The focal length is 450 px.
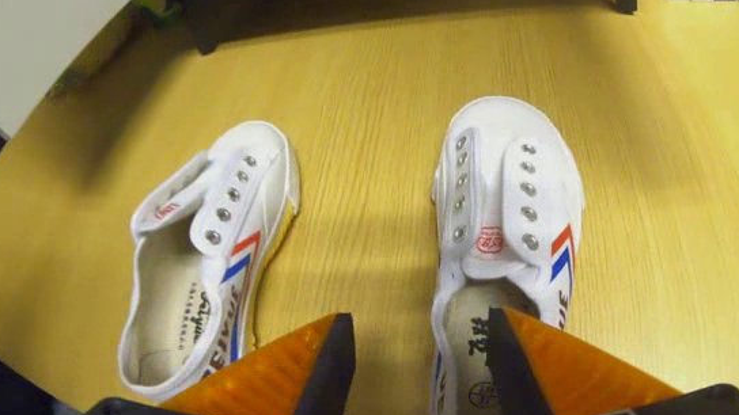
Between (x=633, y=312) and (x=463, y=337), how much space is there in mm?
112

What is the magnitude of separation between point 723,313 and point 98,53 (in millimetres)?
714

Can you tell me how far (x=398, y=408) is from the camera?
0.230 metres

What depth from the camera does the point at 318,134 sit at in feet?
1.144

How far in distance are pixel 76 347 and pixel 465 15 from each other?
1.660 ft

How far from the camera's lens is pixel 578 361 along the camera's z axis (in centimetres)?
10.7

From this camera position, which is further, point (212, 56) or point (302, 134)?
point (212, 56)

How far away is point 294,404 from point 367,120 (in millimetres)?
279

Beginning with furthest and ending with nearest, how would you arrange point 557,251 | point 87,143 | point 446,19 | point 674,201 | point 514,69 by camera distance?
1. point 87,143
2. point 446,19
3. point 514,69
4. point 674,201
5. point 557,251

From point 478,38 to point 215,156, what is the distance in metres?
0.257

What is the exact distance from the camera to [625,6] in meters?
0.317

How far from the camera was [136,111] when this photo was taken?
435 millimetres

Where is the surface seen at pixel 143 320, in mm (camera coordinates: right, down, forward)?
(-139, 85, 237)

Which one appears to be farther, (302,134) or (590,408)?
(302,134)

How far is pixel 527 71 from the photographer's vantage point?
0.322 meters

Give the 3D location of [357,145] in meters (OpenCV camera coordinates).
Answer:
(-0.009, -0.054, 0.332)

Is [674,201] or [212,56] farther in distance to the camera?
[212,56]

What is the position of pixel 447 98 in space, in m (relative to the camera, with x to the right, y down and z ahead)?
(0.062, -0.098, 0.331)

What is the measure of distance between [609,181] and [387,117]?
178mm

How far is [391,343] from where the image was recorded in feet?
0.824

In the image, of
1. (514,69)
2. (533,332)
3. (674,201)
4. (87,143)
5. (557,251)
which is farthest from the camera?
(87,143)

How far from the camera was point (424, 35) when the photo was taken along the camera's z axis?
14.92 inches

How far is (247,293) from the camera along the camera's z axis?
0.255 metres
